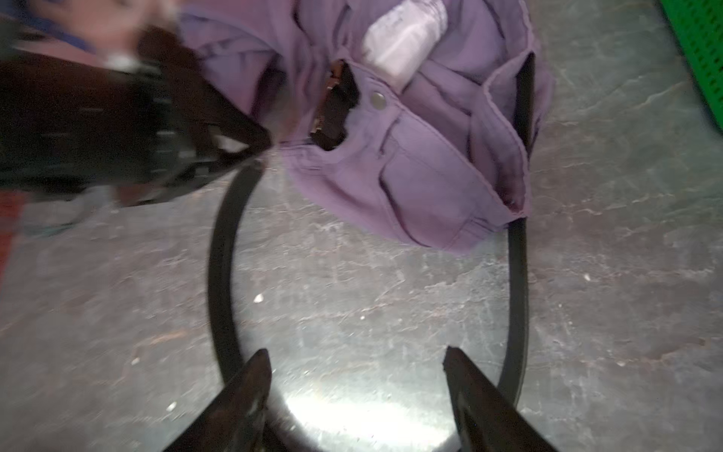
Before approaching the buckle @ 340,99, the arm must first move two centimetres left and eight centimetres up.
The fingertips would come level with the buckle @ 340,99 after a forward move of twenty-four centimetres.
